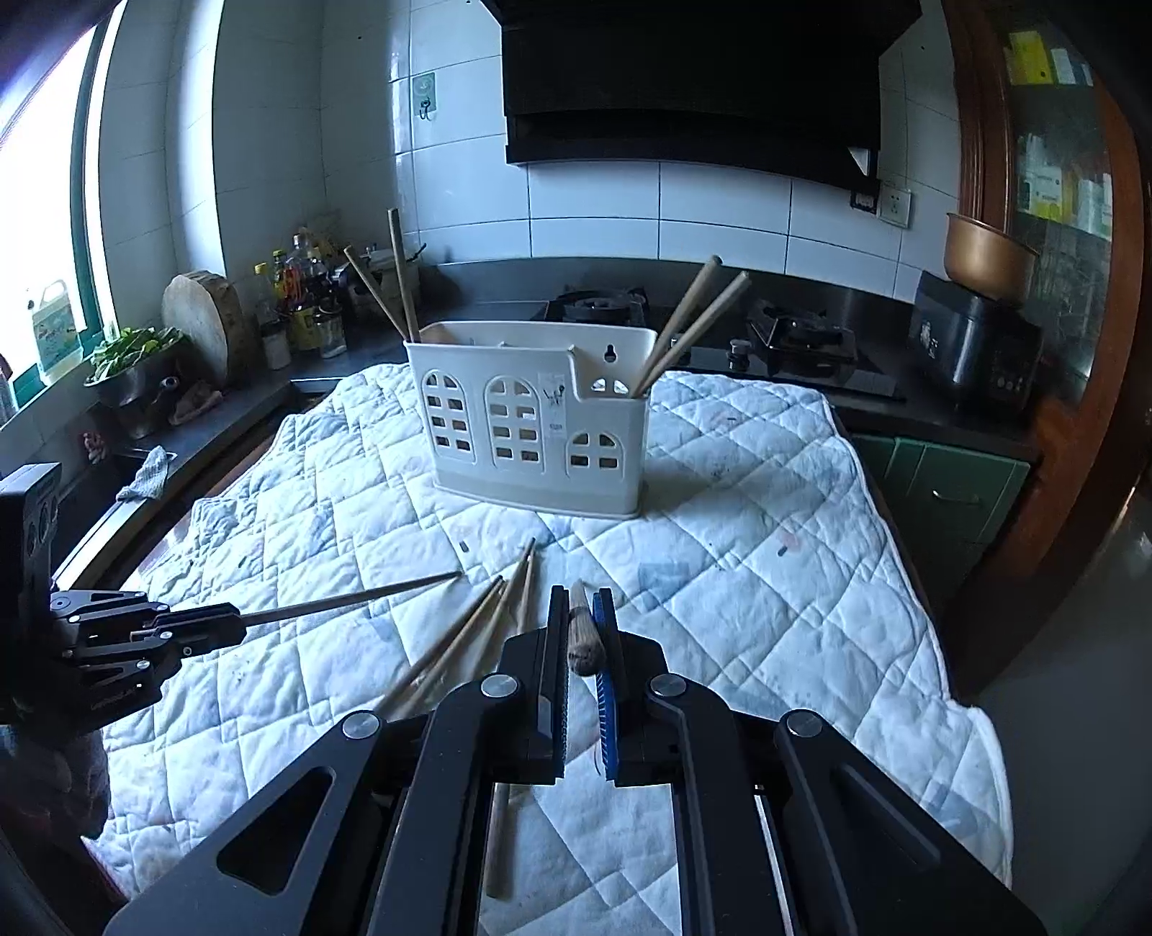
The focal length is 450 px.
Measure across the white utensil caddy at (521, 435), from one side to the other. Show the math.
Actual span ≈ 15.6 cm
Edges: (515, 506), (532, 322)
Apparent span = √((532 − 515)² + (506 − 322)²) = 185 px
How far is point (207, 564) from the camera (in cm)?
31.9
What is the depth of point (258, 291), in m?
0.821
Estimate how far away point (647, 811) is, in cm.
18.1
